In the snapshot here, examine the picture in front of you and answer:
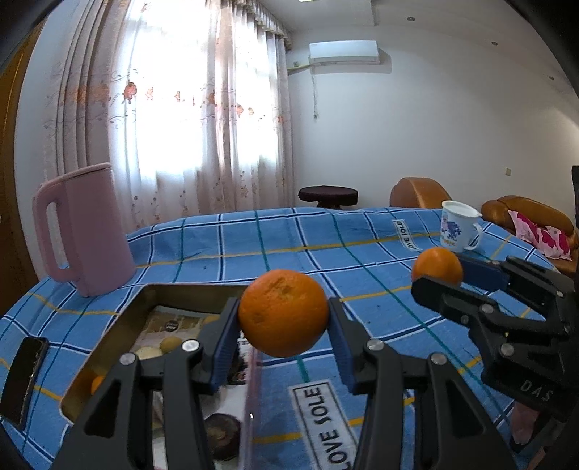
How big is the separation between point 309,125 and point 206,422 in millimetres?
2727

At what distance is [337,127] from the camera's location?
87.91 inches

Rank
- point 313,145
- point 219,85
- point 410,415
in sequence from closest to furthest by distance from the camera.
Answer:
point 410,415, point 219,85, point 313,145

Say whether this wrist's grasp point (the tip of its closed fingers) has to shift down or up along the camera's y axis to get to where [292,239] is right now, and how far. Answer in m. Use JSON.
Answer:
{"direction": "up", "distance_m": 0.049}

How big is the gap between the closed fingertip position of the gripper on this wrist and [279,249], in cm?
28.2

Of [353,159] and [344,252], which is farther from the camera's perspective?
[353,159]

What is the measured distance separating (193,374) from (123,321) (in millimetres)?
182

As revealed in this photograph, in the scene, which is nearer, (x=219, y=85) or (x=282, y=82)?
(x=219, y=85)

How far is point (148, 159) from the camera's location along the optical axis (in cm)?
90.3

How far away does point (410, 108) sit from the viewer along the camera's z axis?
5.914 feet

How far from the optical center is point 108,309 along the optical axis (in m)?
0.242

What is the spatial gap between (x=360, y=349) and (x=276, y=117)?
2.390m

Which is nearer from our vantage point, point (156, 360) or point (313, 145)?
point (156, 360)

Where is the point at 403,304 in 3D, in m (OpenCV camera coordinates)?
(0.158, 0.076, 0.252)

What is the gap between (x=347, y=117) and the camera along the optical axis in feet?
7.002

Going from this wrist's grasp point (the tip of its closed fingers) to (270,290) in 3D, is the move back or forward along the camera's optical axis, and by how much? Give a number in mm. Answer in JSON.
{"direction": "back", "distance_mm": 28}

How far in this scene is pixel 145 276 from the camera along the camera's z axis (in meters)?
0.338

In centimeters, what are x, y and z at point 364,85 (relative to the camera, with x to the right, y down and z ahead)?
(93.1, -183.8, 189.0)

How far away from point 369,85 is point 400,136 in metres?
0.696

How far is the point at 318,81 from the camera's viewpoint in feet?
6.751

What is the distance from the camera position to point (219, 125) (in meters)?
1.273

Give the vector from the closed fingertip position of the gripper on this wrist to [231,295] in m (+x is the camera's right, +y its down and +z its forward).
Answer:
(-0.058, 0.020, 0.107)

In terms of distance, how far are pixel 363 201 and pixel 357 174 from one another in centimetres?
32.6

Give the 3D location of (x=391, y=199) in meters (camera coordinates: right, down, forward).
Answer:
(1.069, -0.473, 1.956)

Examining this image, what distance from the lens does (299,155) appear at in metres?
2.489

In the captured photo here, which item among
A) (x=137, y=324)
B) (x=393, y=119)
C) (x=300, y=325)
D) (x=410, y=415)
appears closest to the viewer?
(x=300, y=325)

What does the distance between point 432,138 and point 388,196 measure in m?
0.911
